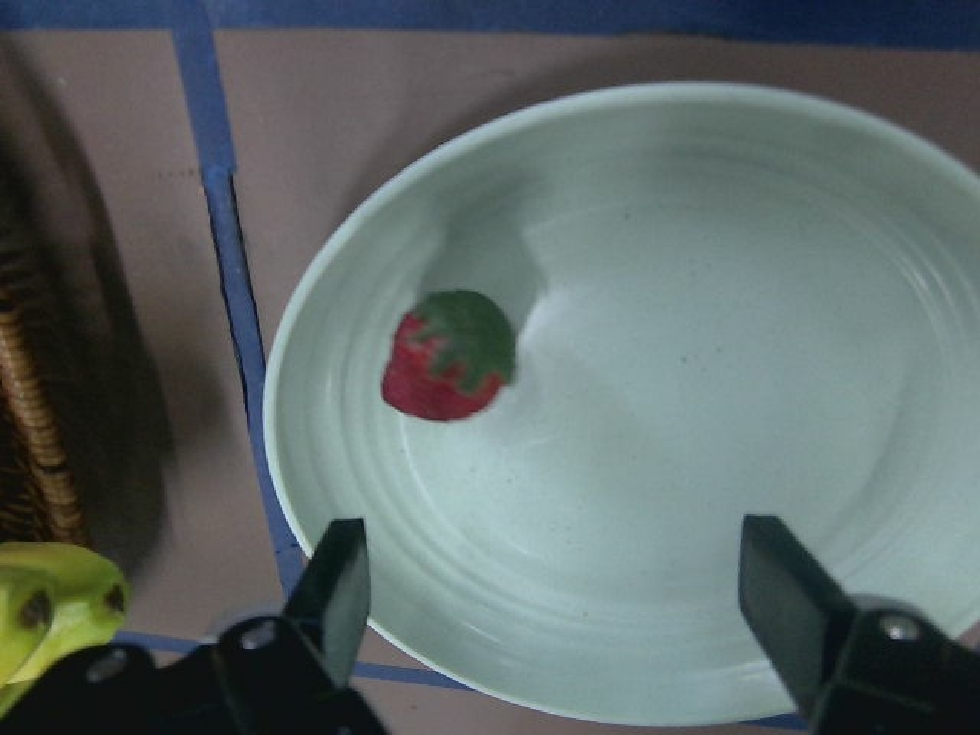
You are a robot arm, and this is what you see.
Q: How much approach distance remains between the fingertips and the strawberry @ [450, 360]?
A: I'd say 1.9 cm.
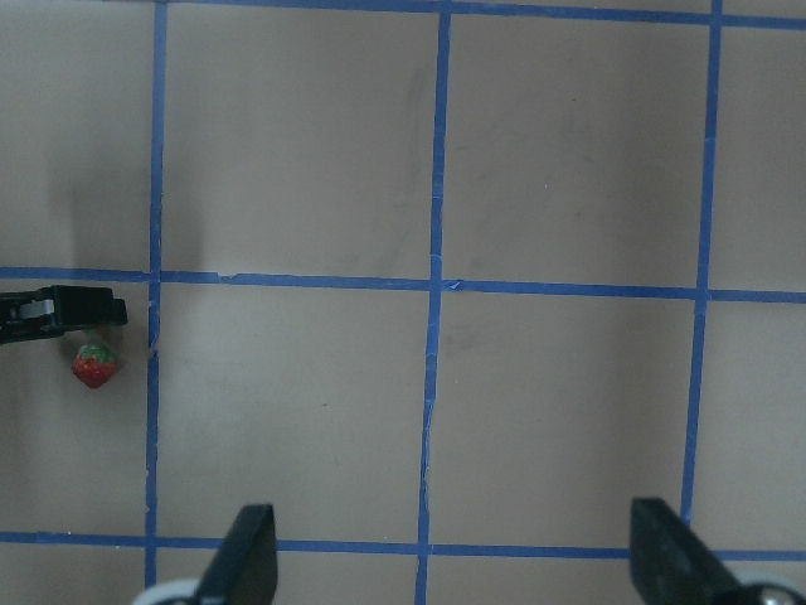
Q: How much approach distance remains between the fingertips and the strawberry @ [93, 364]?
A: I'd say 31.6 cm.
